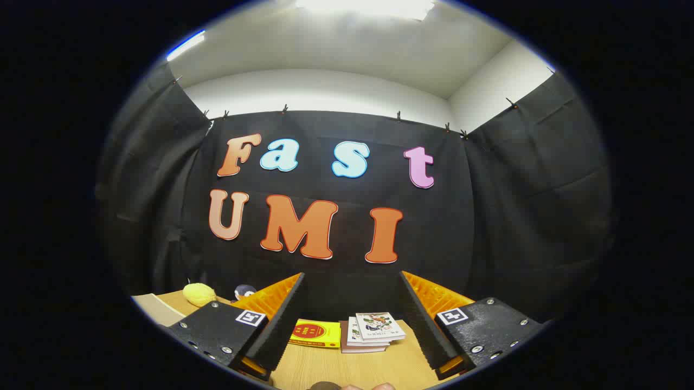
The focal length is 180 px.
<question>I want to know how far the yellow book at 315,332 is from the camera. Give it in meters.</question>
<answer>around 0.454 meters</answer>
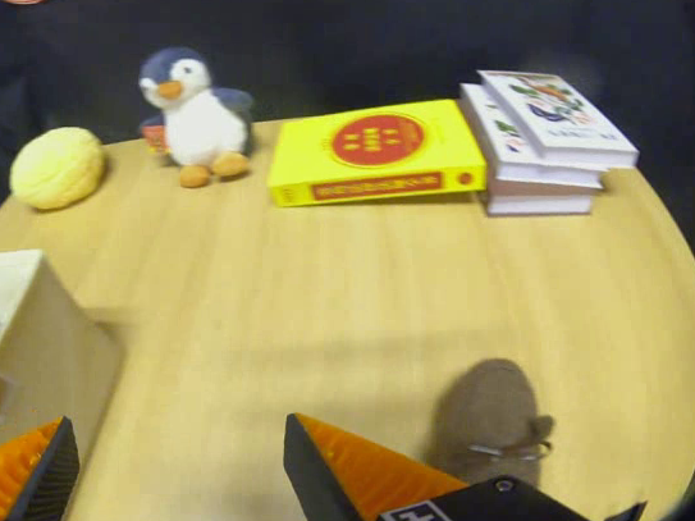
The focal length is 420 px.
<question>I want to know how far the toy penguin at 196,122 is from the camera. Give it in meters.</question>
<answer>around 0.524 meters</answer>
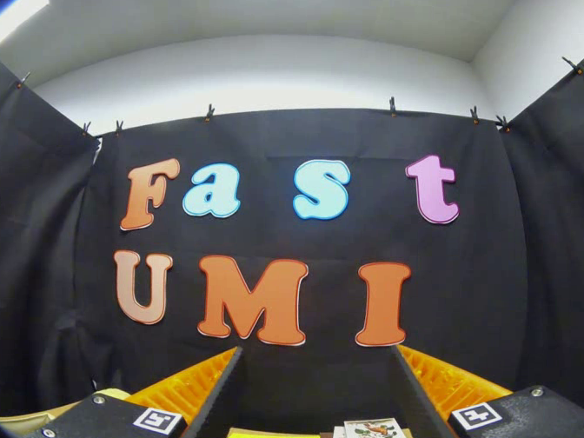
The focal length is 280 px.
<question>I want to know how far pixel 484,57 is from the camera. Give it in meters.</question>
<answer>around 1.889 meters</answer>
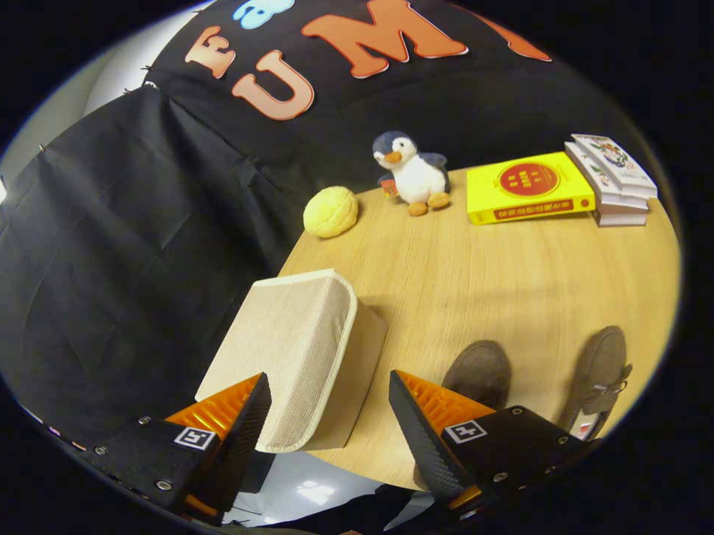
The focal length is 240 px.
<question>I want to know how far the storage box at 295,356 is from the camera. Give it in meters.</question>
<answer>around 0.236 meters</answer>
